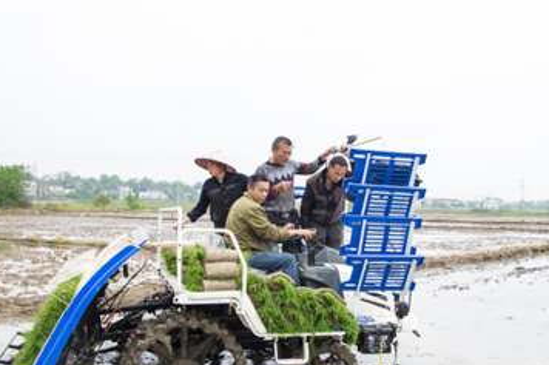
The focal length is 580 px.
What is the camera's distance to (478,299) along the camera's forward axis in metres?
13.4

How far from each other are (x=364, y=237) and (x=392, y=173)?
0.77m

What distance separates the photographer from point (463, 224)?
54.3 metres

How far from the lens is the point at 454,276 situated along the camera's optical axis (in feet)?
57.8

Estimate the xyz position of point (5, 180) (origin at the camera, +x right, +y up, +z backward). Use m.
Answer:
(-27.76, 0.02, -62.30)

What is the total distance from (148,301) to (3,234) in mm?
25669

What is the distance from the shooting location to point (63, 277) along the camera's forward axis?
6487mm

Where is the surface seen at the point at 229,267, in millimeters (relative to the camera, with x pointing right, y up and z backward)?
(-472, -898, -6066)

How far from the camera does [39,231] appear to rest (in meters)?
33.5

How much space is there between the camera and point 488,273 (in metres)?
18.4

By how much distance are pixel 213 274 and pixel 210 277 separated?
6 cm

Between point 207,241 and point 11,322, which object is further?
point 11,322

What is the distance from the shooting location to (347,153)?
6.88 m

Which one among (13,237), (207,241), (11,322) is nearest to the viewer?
(207,241)

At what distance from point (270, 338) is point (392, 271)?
156 cm

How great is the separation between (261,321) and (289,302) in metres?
0.35

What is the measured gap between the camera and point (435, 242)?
1215 inches

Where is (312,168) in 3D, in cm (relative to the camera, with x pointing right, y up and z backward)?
(52, 18, -784)

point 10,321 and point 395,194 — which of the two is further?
point 10,321

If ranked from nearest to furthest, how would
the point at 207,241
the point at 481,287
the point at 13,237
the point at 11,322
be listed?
the point at 207,241, the point at 11,322, the point at 481,287, the point at 13,237

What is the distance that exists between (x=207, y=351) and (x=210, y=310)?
51 cm

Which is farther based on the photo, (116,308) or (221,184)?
(221,184)

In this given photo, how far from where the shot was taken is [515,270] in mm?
19294
